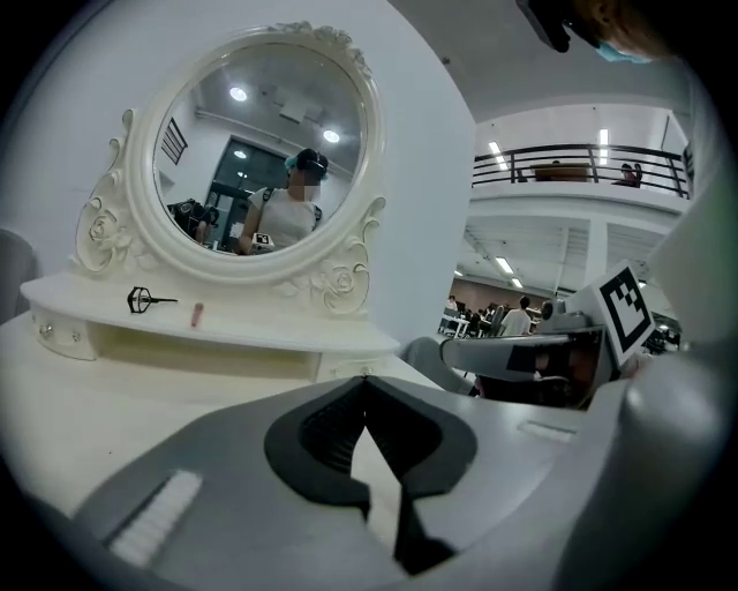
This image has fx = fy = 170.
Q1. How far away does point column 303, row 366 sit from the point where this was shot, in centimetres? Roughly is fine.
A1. 33

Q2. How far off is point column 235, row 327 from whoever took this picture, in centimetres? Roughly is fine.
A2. 23

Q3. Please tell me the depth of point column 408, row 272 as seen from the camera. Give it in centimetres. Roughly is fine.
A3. 59

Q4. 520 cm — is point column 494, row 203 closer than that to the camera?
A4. Yes

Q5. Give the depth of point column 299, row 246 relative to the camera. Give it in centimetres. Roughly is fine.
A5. 32

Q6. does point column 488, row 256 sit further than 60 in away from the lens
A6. Yes

